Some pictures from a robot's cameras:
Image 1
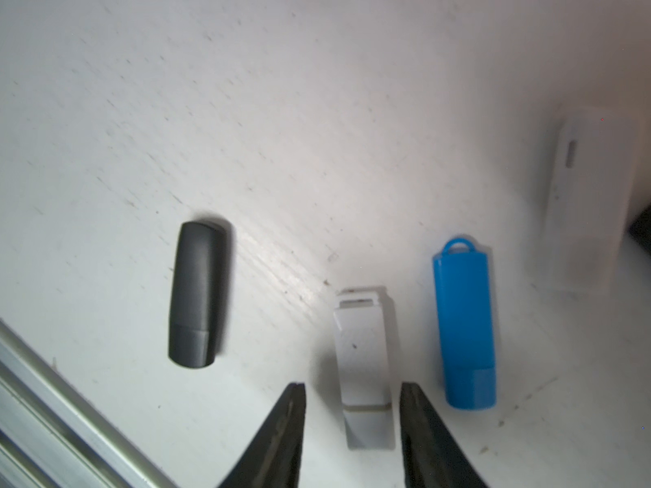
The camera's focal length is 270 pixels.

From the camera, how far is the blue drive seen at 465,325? Around 8.7 cm
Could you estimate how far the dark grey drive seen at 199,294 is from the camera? Around 10.2 cm
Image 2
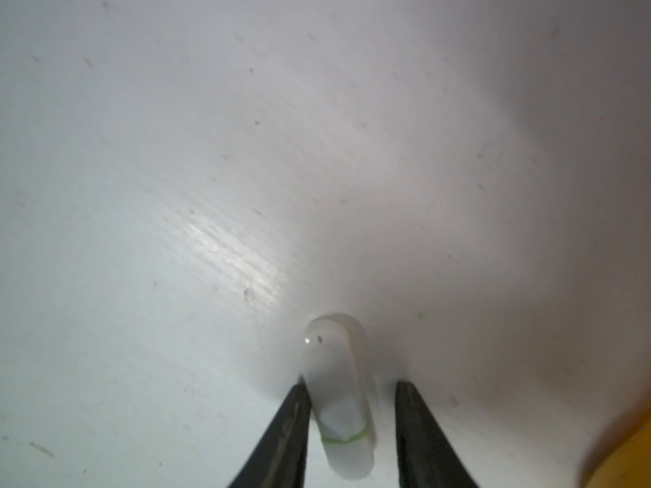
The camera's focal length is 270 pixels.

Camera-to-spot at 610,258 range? Around 7.3 cm
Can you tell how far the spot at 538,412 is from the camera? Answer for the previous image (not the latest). Around 9.3 cm
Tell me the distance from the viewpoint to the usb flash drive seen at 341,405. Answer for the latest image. Around 8.8 cm
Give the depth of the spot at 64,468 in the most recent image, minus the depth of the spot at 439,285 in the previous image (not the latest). 2.2 cm
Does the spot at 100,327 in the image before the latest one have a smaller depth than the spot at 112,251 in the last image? Nope
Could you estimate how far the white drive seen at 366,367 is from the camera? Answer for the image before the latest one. Around 9.7 cm
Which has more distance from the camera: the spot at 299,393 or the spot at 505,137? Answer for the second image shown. The spot at 299,393
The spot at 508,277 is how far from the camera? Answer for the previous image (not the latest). Around 8.9 cm
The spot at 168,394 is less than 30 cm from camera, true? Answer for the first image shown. Yep
